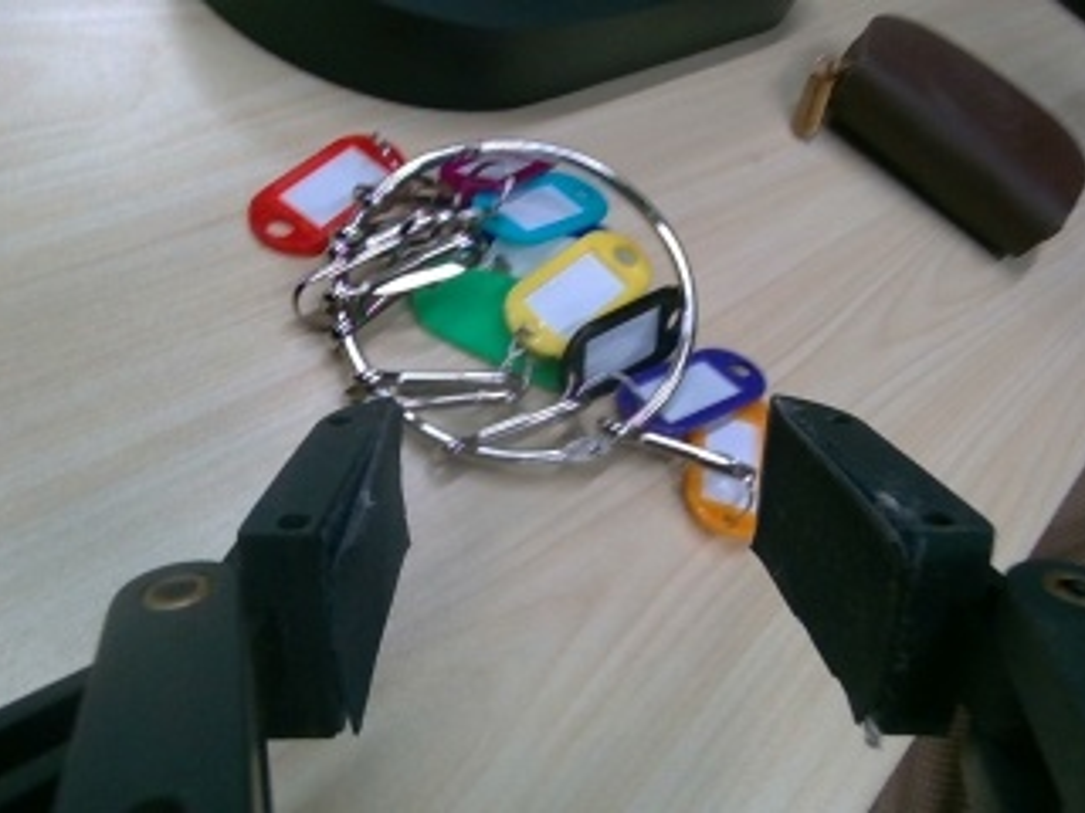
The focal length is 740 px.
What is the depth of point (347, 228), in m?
0.175
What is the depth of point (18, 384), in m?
0.141
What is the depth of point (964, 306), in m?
0.264
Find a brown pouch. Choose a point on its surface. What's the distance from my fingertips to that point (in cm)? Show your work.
Where the fingertips would meet: at (575, 455), depth ~ 11.4 cm
Brown pouch: at (947, 127), depth ~ 27.0 cm
Forward = object depth - fingertip depth = 27.0 - 11.4 = 15.6 cm
Right of the fingertips ~ 15.1 cm
Down from the fingertips ~ -11.1 cm
Straight-line distance = sqrt(forward**2 + right**2 + down**2) = sqrt(15.6**2 + 15.1**2 + (-11.1)**2) = 24.4 cm
